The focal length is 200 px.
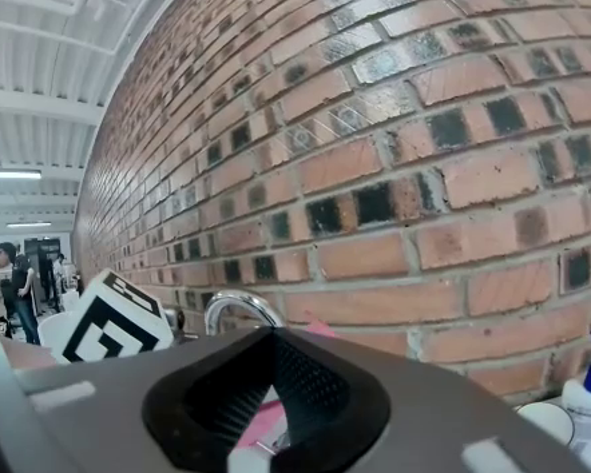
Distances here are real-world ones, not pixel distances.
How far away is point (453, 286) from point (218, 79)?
56.0cm

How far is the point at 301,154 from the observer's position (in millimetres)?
280

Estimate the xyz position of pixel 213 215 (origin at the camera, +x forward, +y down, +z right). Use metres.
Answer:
(0.383, -0.042, -0.165)

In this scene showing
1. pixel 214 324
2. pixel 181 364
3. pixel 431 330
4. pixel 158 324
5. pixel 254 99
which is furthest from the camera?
pixel 254 99

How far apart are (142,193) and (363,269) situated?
0.72 meters

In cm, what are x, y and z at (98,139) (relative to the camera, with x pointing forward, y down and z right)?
(121.8, -88.3, -176.3)

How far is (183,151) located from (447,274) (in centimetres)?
56.2

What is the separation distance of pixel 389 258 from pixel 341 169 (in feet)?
0.42

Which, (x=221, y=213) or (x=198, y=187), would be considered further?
(x=198, y=187)

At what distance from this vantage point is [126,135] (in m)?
0.70

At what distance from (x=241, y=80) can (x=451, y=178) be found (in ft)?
1.29

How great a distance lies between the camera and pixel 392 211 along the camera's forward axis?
22.8cm

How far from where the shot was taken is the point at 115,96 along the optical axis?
0.93 metres

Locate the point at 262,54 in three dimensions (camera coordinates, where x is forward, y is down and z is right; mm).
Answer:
(301, -349, -54)

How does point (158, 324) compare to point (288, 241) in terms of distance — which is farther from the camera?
point (288, 241)

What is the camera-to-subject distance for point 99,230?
1.09m

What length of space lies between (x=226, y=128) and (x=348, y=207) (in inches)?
11.20

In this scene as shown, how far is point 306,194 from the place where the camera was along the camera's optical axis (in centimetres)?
28.1

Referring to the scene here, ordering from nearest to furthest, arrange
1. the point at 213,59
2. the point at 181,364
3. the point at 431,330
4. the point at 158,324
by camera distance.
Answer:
the point at 181,364
the point at 158,324
the point at 431,330
the point at 213,59

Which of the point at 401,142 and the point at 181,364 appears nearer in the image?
the point at 181,364

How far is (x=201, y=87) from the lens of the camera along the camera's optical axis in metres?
0.39

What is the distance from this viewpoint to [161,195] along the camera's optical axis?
502 mm

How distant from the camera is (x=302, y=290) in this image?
11.55 inches
